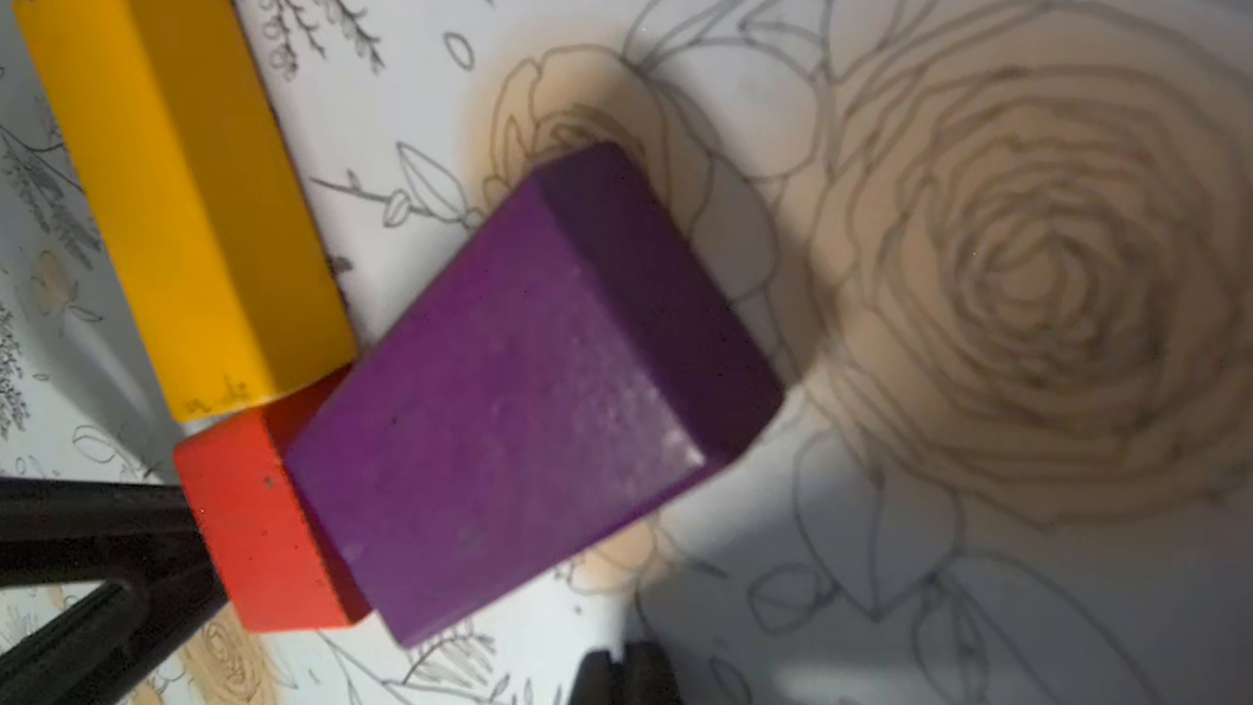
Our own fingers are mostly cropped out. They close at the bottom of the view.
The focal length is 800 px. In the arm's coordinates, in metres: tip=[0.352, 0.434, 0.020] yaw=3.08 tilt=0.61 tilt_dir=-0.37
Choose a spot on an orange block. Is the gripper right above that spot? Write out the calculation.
Orange block: pixel (282, 571)
Spot straight below the gripper: (640, 665)
Gap right in the image ≈ -0.044 m
Gap up in the image ≈ 0.004 m
Image right, in the arm's axes = (cos(yaw), sin(yaw)) = (cos(3.08), sin(3.08)) = (-0.998, 0.062)
Image up, in the arm's axes = (-sin(yaw), cos(yaw)) = (-0.062, -0.998)
Move = gap right × image right + gap up × image up = -0.044 × (-0.998, 0.062) + 0.004 × (-0.062, -0.998) = (0.044, -0.007) m
Goal = tip + move = (0.352, 0.434) + (0.044, -0.007) = (0.396, 0.427) m
Distance to move = √(0.044² + (-0.007)²) = 0.045 m
Lined up (within 0.02 m)? 0.045 ≥ 0.02, so no
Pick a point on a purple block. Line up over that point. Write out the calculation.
Purple block: pixel (567, 383)
Spot straight below the gripper: (640, 665)
Gap right in the image ≈ 0.002 m
Gap up in the image ≈ 0.043 m
Image right, in the arm's axes = (cos(yaw), sin(yaw)) = (cos(3.08), sin(3.08)) = (-0.998, 0.062)
Image up, in the arm's axes = (-sin(yaw), cos(yaw)) = (-0.062, -0.998)
Move = gap right × image right + gap up × image up = 0.002 × (-0.998, 0.062) + 0.043 × (-0.062, -0.998) = (-0.005, -0.043) m
Goal = tip + move = (0.352, 0.434) + (-0.005, -0.043) = (0.347, 0.391) m
Distance to move = √((-0.005)² + (-0.043)²) = 0.043 m
Lined up to begin with (within 0.02 m)? 0.043 ≥ 0.02, so no
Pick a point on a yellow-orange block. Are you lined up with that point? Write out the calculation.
Yellow-orange block: pixel (123, 7)
Spot straight below the gripper: (640, 665)
Gap right in the image ≈ -0.064 m
Gap up in the image ≈ 0.072 m
Image right, in the arm's axes = (cos(yaw), sin(yaw)) = (cos(3.08), sin(3.08)) = (-0.998, 0.062)
Image up, in the arm's axes = (-sin(yaw), cos(yaw)) = (-0.062, -0.998)
Move = gap right × image right + gap up × image up = -0.064 × (-0.998, 0.062) + 0.072 × (-0.062, -0.998) = (0.059, -0.076) m
Goal = tip + move = (0.352, 0.434) + (0.059, -0.076) = (0.411, 0.358) m
Distance to move = √(0.059² + (-0.076)²) = 0.096 m
Lined up (within 0.02 m)? 0.096 ≥ 0.02, so no
